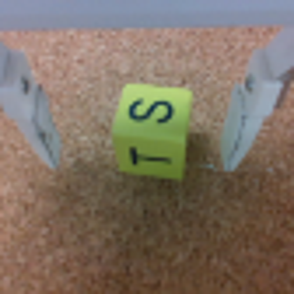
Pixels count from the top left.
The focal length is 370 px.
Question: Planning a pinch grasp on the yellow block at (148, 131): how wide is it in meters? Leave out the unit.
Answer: 0.032

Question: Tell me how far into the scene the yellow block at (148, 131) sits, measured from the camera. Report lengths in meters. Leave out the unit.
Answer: 0.159

